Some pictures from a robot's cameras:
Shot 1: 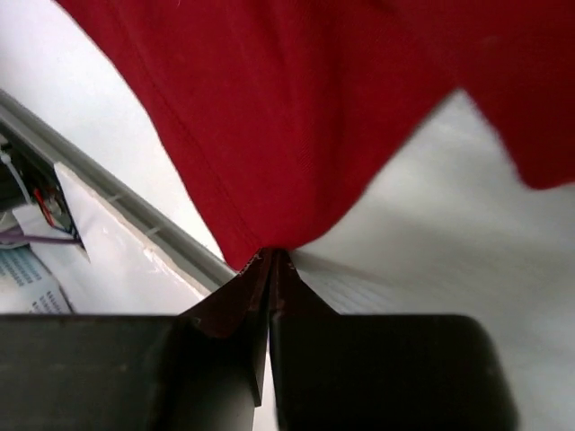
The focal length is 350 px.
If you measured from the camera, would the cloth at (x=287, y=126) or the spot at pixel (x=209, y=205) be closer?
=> The cloth at (x=287, y=126)
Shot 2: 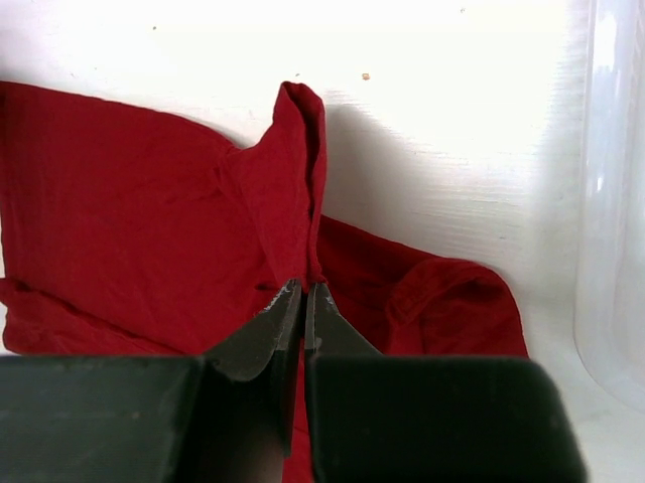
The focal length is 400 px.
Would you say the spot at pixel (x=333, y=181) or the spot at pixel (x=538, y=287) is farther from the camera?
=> The spot at pixel (x=333, y=181)
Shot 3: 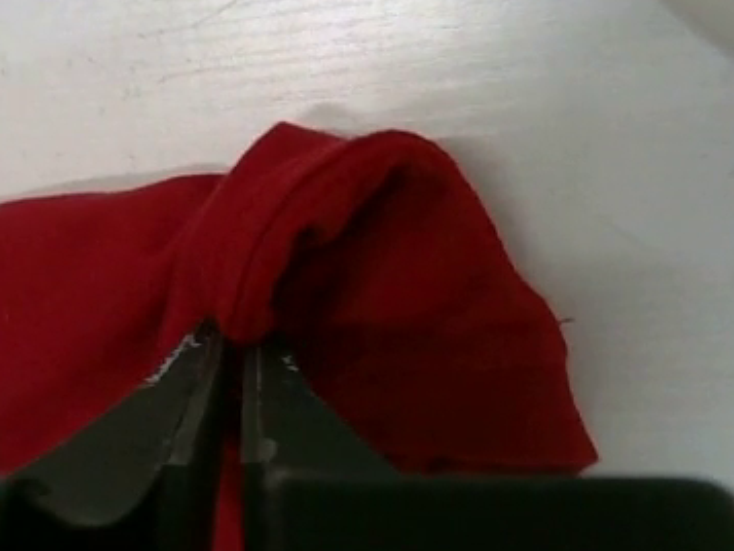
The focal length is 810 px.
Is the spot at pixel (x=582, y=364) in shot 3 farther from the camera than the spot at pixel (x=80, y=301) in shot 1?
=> No
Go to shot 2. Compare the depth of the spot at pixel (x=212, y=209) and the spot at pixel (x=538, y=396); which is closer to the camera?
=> The spot at pixel (x=538, y=396)
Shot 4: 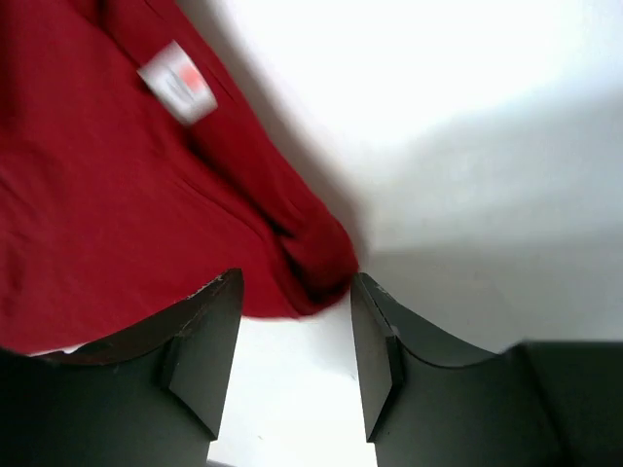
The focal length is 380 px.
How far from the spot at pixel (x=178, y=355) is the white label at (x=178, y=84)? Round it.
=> About 13 cm
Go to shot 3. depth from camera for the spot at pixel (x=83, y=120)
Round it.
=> About 17 cm
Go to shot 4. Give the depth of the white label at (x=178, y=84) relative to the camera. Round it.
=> About 16 cm
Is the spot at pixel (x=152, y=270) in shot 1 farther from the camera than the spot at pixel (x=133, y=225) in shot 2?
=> No
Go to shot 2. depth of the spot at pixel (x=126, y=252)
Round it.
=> About 43 cm
